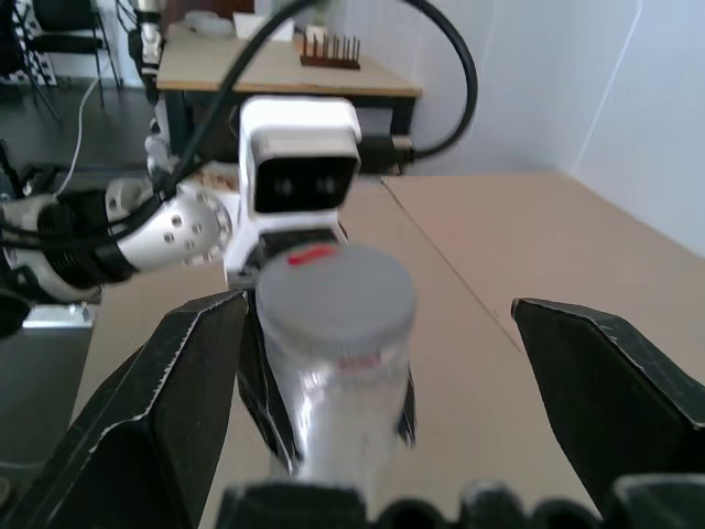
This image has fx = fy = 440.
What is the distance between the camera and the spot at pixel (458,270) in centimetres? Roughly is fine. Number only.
55
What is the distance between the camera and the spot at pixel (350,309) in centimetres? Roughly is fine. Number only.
12
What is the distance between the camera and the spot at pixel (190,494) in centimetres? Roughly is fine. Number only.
7
